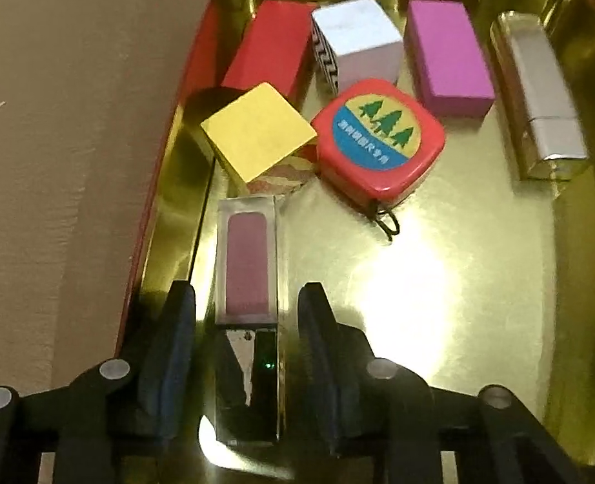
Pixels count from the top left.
* **the spot at pixel (158, 433) or the red block at (270, 51) farther away:** The red block at (270, 51)
* **the spot at pixel (154, 407) z distance from camera:** 7.2cm
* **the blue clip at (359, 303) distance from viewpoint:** Not visible
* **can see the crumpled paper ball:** Nope
* **the spot at pixel (297, 264) depth:** 15.6cm
* **the silver lipstick at (541, 96)-the spot at pixel (81, 33) closer to camera:** The silver lipstick at (541, 96)
* **the red tape measure at (379, 138) camera range:** 14.2cm
* **magenta block position in the image:** (450, 57)
